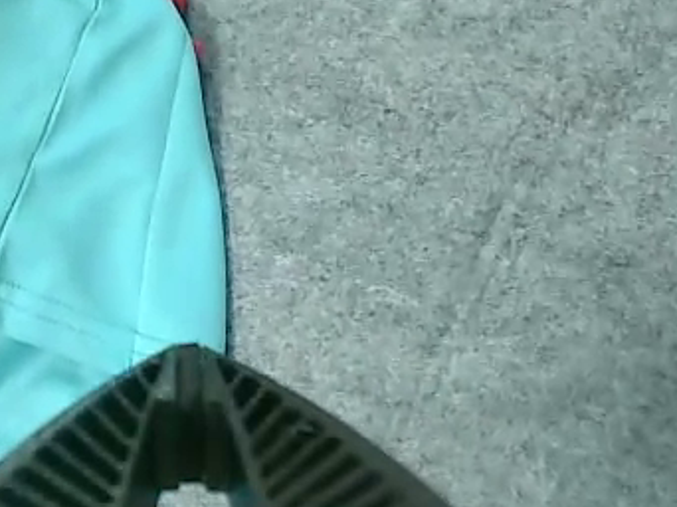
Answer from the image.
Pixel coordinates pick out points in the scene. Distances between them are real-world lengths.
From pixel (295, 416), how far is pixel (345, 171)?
About 21.9 centimeters.
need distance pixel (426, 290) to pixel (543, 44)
About 10.0 centimeters.
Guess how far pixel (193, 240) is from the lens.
About 32.0 centimeters.
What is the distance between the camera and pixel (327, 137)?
About 33.2 centimeters.
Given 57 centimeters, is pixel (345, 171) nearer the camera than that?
Yep.
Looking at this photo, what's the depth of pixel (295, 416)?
About 11.4 centimeters.
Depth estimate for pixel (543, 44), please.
About 32.8 centimeters.
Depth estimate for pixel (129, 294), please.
About 31.9 centimeters.
